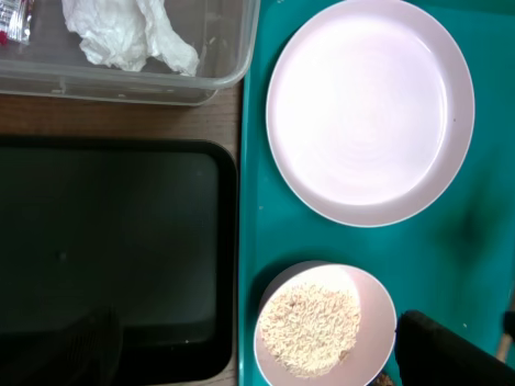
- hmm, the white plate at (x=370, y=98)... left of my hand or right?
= right
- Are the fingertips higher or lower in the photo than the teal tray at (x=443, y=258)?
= lower
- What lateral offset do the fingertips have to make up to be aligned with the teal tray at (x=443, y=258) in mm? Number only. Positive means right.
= 180
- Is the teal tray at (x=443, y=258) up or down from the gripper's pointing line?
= down
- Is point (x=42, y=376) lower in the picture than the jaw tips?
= yes
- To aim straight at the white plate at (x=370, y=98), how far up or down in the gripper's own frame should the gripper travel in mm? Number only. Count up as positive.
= 15
